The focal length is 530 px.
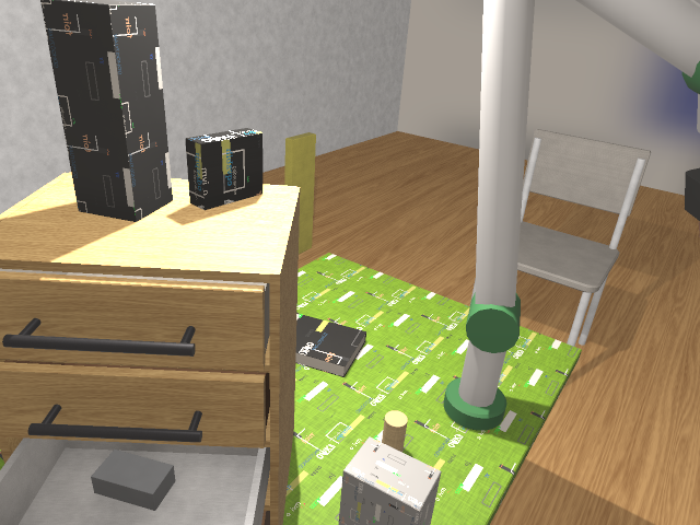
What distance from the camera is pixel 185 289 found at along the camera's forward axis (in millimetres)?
463

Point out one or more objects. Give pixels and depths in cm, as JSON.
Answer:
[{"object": "cylinder", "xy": [395, 430], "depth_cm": 79.8}, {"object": "book", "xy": [327, 345], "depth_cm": 103.2}, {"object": "box", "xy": [111, 104], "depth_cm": 49.7}, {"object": "block", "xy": [133, 479], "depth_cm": 59.3}]

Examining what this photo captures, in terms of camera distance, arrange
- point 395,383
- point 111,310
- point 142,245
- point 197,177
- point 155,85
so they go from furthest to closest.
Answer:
point 395,383 > point 197,177 > point 155,85 > point 142,245 > point 111,310

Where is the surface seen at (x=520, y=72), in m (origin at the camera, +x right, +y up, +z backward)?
(0.213, 0.238, -0.664)

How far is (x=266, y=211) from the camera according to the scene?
0.60 m

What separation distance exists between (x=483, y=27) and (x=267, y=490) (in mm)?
627

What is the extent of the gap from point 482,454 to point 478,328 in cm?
20.8

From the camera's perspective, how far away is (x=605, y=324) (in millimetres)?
2445

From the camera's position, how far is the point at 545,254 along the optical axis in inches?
78.24

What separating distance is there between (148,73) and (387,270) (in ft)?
7.53

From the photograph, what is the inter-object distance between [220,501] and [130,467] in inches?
4.33

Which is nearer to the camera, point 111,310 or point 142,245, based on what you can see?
point 111,310

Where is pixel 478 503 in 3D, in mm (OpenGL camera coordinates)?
(185, -347, -762)

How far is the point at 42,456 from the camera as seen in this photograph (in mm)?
606

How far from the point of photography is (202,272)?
0.47m

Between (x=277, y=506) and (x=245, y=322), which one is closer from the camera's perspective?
(x=245, y=322)

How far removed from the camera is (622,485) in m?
1.62

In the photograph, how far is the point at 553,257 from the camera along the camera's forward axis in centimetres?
196.7
